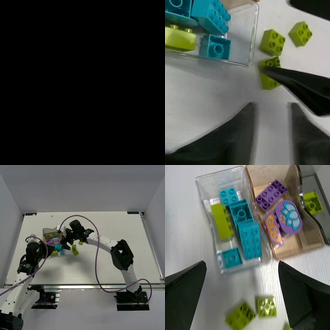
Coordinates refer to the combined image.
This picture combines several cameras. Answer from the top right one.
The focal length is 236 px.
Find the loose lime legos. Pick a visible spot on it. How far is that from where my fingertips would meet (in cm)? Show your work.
Where the fingertips would meet: at (272, 107), depth ≈ 14.9 cm
Loose lime legos: at (272, 42), depth ≈ 36.4 cm
Ahead = object depth − fingertip depth = 36.4 − 14.9 = 21.5 cm
Right of the fingertips ≈ -0.8 cm
Down from the fingertips ≈ -7.6 cm
Straight-line distance = √(ahead² + right² + down²) = √(21.5² + (-0.8)² + (-7.6)²) = 22.8 cm
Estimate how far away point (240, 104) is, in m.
0.352
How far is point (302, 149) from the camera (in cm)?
7.6
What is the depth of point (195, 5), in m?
0.255
